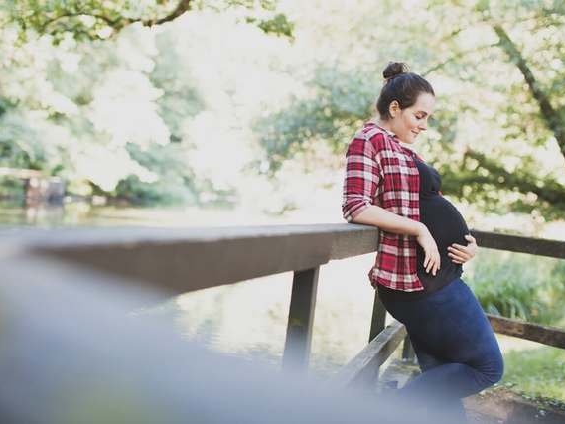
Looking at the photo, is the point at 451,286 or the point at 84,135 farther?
the point at 84,135

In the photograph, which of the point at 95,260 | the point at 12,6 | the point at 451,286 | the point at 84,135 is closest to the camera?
the point at 95,260

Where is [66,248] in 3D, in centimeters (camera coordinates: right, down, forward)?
(-20, 3, 53)

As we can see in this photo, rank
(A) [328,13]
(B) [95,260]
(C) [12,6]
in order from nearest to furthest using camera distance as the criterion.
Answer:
(B) [95,260] → (C) [12,6] → (A) [328,13]

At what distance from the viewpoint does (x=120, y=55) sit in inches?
952

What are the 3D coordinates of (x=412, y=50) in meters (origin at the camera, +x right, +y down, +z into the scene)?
(1.62, -2.02, 7.23)

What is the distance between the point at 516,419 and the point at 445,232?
4.96ft

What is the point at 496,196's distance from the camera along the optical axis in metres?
7.36

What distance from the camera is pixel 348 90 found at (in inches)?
305

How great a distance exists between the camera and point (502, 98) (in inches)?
289

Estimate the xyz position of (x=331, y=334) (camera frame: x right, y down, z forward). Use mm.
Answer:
(623, 1564, 7409)

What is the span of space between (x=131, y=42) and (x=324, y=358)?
829 inches

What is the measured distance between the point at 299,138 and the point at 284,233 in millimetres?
7304

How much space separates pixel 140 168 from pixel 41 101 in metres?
6.33

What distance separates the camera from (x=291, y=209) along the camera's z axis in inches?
438

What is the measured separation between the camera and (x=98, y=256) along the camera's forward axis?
0.57 metres

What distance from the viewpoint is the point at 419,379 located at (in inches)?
81.5

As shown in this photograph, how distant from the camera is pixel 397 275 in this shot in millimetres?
1993

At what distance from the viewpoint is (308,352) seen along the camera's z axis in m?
1.31

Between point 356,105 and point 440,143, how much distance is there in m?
1.20

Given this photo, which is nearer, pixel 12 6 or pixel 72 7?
pixel 72 7

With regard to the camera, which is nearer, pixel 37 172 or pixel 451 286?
pixel 451 286

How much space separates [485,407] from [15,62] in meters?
15.8
